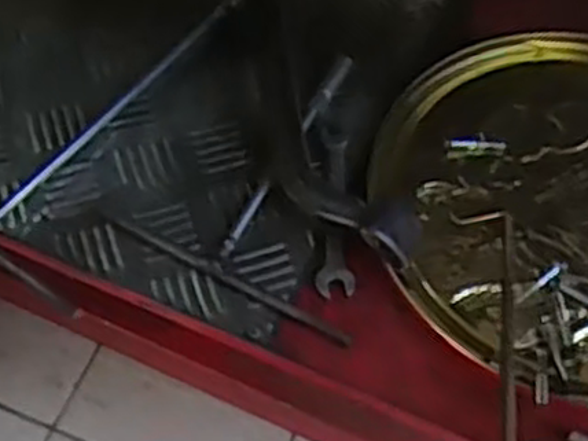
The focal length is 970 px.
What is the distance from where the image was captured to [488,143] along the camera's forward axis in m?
0.626

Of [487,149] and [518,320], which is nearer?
[518,320]

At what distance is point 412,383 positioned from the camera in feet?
1.769

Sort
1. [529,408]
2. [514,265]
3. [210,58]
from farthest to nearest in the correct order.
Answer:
1. [210,58]
2. [514,265]
3. [529,408]

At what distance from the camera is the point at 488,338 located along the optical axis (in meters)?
0.552

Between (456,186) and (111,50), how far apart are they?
0.839 ft

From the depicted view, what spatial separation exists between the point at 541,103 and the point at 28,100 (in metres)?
0.340

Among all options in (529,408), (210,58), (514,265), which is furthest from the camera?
(210,58)

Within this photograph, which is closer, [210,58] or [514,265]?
[514,265]

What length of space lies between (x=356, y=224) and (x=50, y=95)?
0.773ft

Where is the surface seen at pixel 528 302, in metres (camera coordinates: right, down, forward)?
(0.134, 0.047, 0.565)

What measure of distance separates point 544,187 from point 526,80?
0.277ft

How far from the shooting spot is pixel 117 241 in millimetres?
585

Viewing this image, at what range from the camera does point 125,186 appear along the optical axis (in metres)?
0.607

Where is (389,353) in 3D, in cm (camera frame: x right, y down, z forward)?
(5.3, 7.4, 54.8)

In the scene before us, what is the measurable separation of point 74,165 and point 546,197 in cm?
29.6

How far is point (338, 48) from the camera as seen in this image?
671 mm

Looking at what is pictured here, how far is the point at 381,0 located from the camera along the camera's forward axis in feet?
2.308

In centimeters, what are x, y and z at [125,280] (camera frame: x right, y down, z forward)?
(-10.0, 3.6, 57.4)

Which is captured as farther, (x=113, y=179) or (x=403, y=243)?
(x=113, y=179)

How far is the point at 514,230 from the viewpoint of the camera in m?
0.588

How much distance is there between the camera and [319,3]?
0.706m

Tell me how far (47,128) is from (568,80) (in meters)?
0.346
